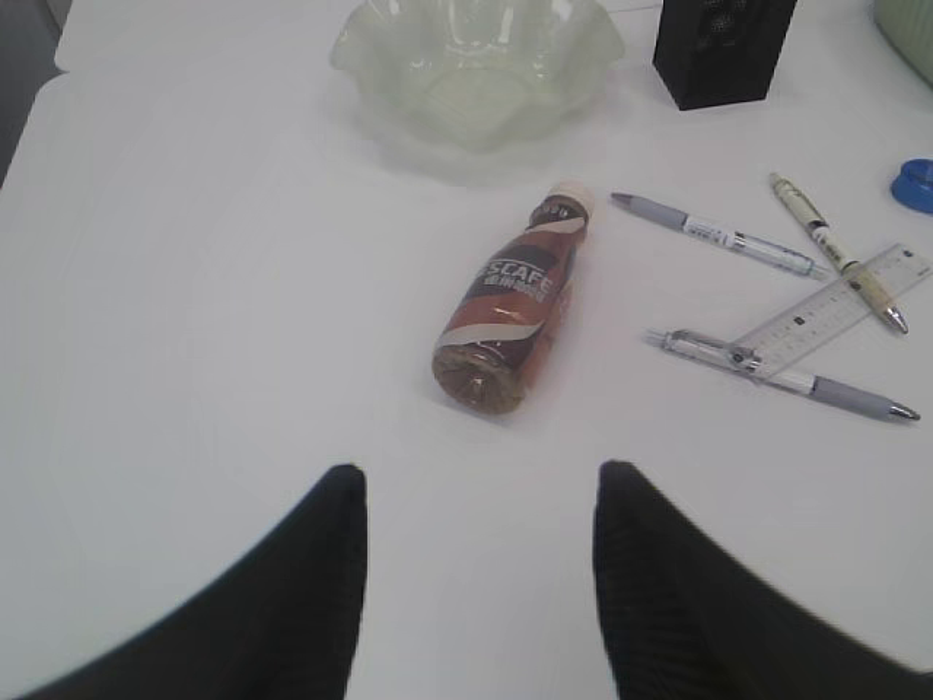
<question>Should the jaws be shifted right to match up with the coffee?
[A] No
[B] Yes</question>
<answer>B</answer>
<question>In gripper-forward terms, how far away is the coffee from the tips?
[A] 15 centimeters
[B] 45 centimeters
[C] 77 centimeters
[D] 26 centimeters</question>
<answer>D</answer>
